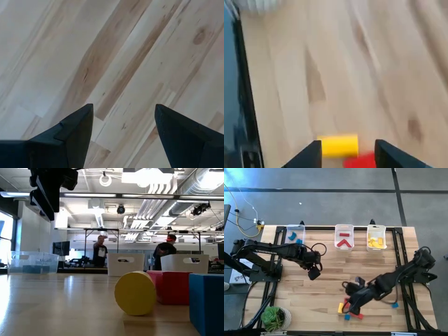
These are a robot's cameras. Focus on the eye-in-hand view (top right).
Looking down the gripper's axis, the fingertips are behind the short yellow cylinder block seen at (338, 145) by 16.4 cm.
